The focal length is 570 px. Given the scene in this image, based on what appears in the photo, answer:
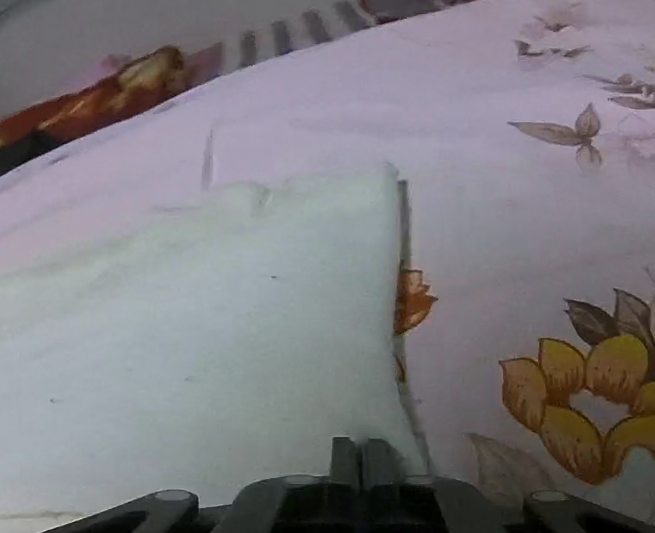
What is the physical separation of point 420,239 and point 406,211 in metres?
0.021

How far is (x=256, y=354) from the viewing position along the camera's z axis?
0.197 meters

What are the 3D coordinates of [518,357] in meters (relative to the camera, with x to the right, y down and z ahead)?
(0.059, 0.028, 0.171)

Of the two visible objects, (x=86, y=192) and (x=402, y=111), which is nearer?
(x=402, y=111)

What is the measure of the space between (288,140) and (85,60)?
5.394 ft

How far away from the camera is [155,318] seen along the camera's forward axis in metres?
0.231

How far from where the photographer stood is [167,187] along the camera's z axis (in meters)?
0.327

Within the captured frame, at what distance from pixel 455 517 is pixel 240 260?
0.178m

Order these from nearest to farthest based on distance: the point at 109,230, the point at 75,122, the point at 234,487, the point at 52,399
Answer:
the point at 234,487
the point at 52,399
the point at 109,230
the point at 75,122

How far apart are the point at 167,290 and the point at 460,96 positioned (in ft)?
0.635

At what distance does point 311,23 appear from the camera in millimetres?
1527

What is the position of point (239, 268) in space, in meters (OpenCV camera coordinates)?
(-0.037, 0.000, 0.240)

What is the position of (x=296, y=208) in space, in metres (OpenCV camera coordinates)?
(-0.014, -0.026, 0.262)

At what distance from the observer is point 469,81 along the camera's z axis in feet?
1.072

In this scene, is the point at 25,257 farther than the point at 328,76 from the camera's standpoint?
No

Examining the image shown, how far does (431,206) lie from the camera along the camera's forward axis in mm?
239

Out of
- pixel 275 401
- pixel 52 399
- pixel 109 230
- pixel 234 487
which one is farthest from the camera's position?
pixel 109 230

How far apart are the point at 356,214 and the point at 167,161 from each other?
16.6cm

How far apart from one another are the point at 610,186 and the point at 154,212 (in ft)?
0.754

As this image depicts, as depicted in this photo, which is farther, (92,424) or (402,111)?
(402,111)

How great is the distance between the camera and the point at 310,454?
15.9 centimetres

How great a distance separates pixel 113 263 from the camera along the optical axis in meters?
0.279

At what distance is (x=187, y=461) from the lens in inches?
6.65
